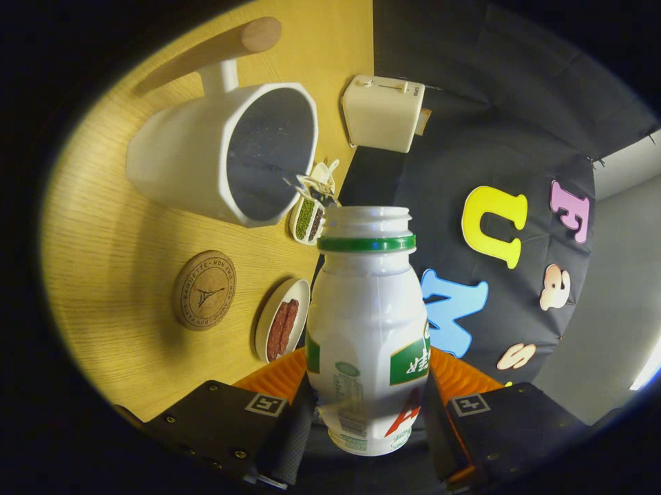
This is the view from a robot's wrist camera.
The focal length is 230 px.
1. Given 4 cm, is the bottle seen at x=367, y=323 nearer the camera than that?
No.
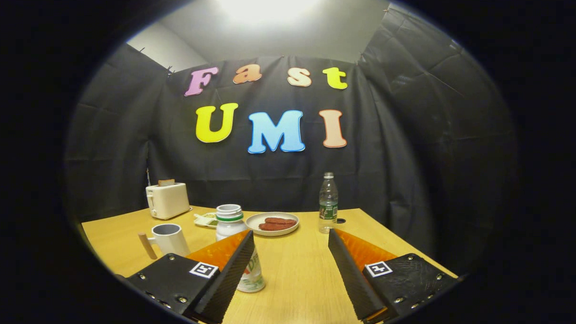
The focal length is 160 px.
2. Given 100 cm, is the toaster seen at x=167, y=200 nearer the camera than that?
Yes.
